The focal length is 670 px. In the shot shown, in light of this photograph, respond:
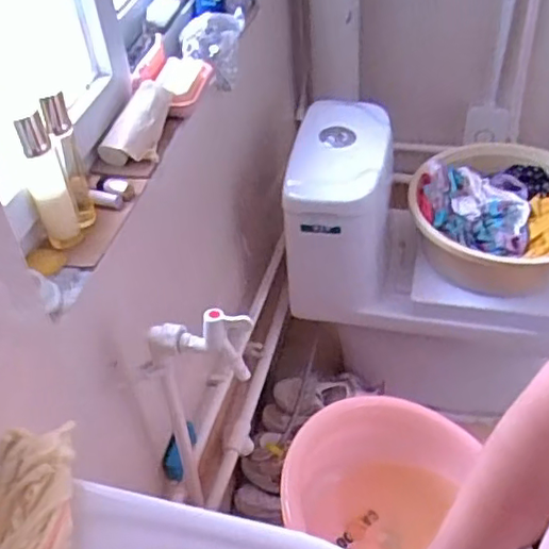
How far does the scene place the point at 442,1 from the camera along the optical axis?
6.506 feet

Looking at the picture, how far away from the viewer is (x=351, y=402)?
41.06 inches

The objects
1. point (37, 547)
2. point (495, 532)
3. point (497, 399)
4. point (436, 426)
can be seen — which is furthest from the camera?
point (497, 399)

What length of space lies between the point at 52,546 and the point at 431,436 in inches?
28.71

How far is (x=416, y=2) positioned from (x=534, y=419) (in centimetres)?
174.7

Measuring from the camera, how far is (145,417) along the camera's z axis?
109.5 cm

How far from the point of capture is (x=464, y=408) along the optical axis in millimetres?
1742

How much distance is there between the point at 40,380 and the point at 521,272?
918 millimetres

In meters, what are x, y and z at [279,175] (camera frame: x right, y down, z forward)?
(0.013, -0.270, 1.859)

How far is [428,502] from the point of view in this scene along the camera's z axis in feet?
3.599

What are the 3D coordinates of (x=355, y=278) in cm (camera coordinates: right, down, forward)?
(16.7, 0.9, 137.3)

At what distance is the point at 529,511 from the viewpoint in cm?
42.4

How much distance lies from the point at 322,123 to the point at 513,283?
496 mm

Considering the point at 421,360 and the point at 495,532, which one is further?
the point at 421,360

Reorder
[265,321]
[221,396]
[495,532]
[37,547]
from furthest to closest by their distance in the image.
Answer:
[265,321], [221,396], [37,547], [495,532]

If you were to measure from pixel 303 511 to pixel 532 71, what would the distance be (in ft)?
3.834

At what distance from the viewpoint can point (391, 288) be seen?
1.408m

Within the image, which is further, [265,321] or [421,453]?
[265,321]

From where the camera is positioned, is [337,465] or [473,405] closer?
[337,465]

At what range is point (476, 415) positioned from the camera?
5.657 feet

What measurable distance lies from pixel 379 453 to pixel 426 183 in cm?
58.1

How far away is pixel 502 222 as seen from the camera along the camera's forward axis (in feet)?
4.299

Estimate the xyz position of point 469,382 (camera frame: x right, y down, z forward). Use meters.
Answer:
(0.494, 0.275, 1.679)
